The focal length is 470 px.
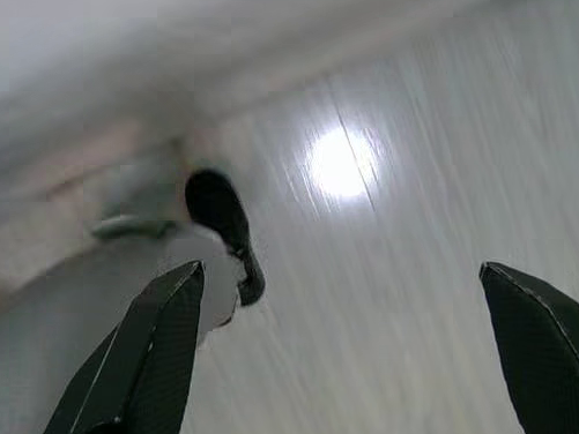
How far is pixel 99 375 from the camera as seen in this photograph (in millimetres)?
76

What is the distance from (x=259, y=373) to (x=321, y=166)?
29.5 cm

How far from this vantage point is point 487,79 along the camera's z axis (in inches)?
23.33

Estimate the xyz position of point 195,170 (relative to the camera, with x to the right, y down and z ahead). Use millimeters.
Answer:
(-118, -59, 589)

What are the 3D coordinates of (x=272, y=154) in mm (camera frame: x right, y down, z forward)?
(-22, -80, 597)

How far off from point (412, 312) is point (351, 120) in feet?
0.897

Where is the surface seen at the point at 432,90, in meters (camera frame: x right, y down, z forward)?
(0.185, -0.163, 0.593)

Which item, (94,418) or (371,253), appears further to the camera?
(371,253)

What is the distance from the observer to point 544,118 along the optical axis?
60.4 centimetres

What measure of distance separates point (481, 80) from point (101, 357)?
0.619 m

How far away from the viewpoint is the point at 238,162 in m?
0.594

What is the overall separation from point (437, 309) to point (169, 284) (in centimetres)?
59.7

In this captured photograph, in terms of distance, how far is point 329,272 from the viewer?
62.5 centimetres

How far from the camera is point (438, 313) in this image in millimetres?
637

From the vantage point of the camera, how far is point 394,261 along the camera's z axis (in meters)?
0.625

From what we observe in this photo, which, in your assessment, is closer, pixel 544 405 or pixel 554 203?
pixel 544 405

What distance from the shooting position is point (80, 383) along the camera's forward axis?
0.075 metres

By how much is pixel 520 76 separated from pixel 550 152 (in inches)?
4.32

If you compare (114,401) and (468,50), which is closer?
(114,401)

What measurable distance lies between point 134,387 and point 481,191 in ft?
2.004

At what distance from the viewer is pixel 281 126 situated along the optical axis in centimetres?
59.2
